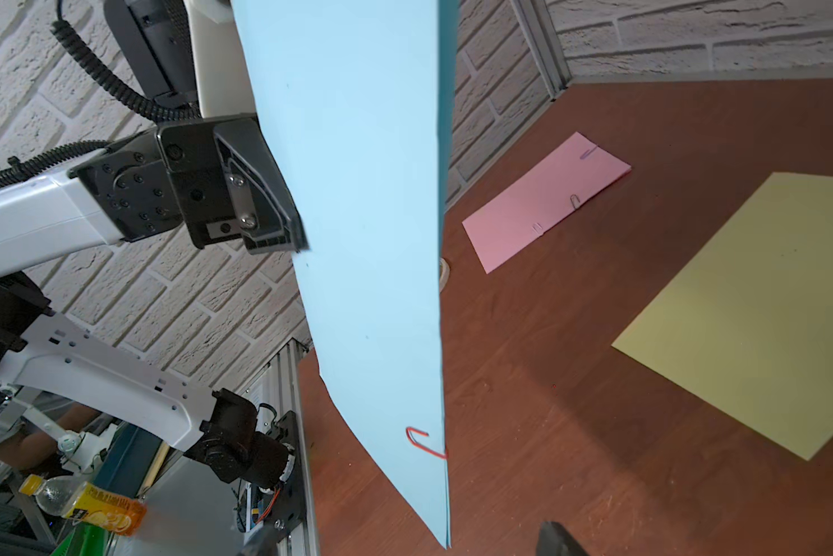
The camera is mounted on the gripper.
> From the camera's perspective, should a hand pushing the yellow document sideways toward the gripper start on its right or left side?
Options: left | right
right
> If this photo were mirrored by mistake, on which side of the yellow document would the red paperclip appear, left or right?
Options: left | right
right
